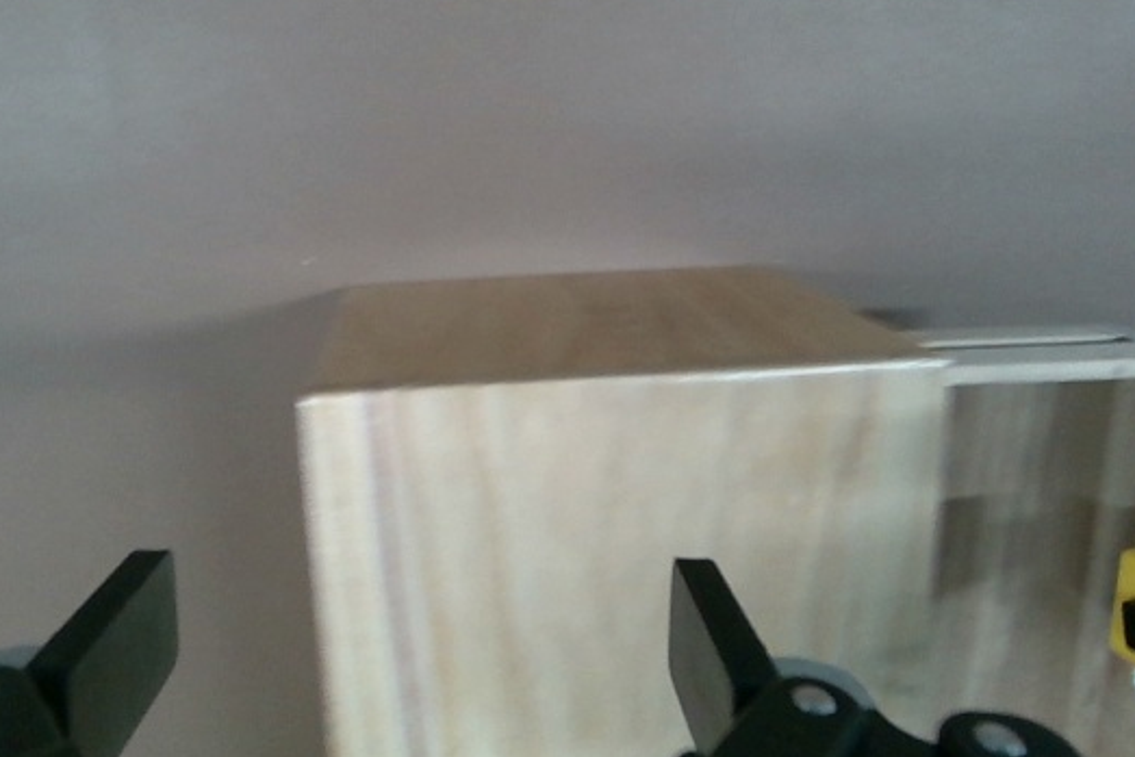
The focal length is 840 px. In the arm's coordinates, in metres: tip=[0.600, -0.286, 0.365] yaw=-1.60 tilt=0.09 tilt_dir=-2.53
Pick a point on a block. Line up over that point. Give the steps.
Block: pixel (521, 441)
Going straight down, the gripper lands at: (427, 370)
Gap right in the picture ≈ 0.036 m
Gap up in the picture ≈ -0.025 m
Picture right, in the arm's axes = (cos(yaw), sin(yaw)) = (cos(-1.60), sin(-1.60)) = (-0.029, -1.000)
Picture up, in the arm's axes = (-sin(yaw), cos(yaw)) = (1.000, -0.029)
Move = gap right × picture right + gap up × picture up = 0.036 × (-0.029, -1.000) + (-0.025) × (1.000, -0.029) = (-0.026, -0.035) m
Target = tip + move = (0.600, -0.286) + (-0.026, -0.035) = (0.574, -0.321) m
Length of the move = √((-0.026)² + (-0.035)²) = 0.044 m
Lined up to begin with (within 0.02 m)? 0.044 ≥ 0.02, so no
